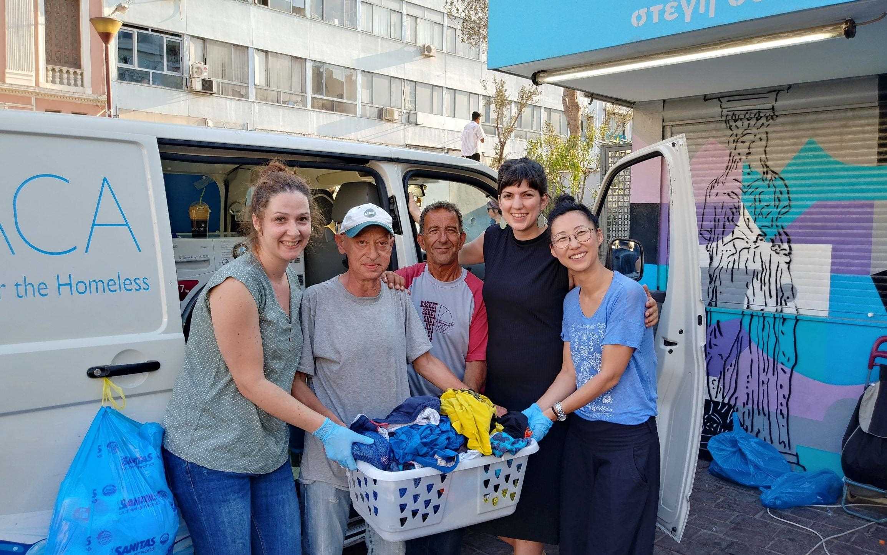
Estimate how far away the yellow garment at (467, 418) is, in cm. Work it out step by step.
Edge pixels: (446, 390), (492, 454)
Actual span ≈ 28.5 cm
Span in the image = √((492 − 446)² + (454 − 390)²) = 79 px
Focal length ≈ 630 px
Depth = focal length × actual span / span in the image = 630 × 28.5 / 79 = 227.3 cm
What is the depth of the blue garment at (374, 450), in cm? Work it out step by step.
Edge pixels: (359, 414), (384, 470)
Actual span ≈ 20.9 cm
Span in the image = √((384 − 359)² + (470 − 414)²) = 61 px
Depth = focal length × actual span / span in the image = 630 × 20.9 / 61 = 215.9 cm
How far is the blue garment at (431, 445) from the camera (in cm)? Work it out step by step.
Edge pixels: (388, 441), (465, 441)
Actual span ≈ 26.2 cm
Span in the image = 465 − 388 = 77 px
Depth = focal length × actual span / span in the image = 630 × 26.2 / 77 = 214.4 cm
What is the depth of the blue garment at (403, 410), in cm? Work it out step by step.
Edge pixels: (375, 422), (439, 398)
Actual span ≈ 26.6 cm
Span in the image = √((439 − 375)² + (422 − 398)²) = 68 px
Depth = focal length × actual span / span in the image = 630 × 26.6 / 68 = 246.4 cm
